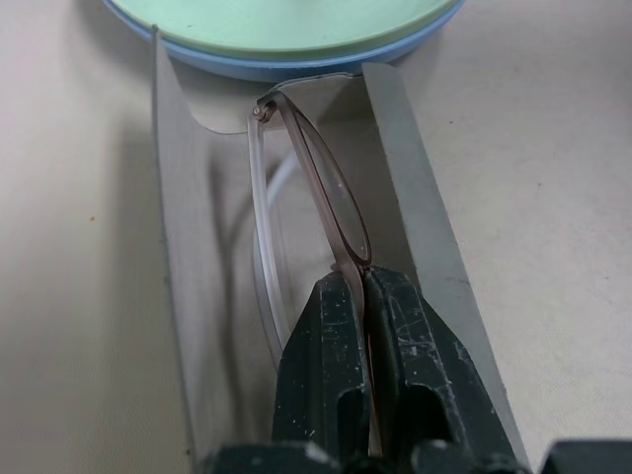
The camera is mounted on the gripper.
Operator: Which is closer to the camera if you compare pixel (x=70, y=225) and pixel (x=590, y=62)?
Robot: Pixel (x=70, y=225).
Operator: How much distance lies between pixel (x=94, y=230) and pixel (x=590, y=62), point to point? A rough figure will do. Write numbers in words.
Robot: Twenty-four centimetres.
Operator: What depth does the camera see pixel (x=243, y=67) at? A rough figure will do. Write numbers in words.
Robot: Fifteen centimetres.
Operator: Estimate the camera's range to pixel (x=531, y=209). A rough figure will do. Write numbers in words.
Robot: Fifteen centimetres.
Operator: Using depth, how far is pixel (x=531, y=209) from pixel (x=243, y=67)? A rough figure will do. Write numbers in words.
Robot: Thirteen centimetres.
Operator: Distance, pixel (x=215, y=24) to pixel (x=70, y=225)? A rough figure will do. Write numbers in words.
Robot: Eleven centimetres.
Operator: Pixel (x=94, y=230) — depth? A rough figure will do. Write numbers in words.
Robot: Fifteen centimetres.
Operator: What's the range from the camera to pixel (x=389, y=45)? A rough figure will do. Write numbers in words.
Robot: Sixteen centimetres.
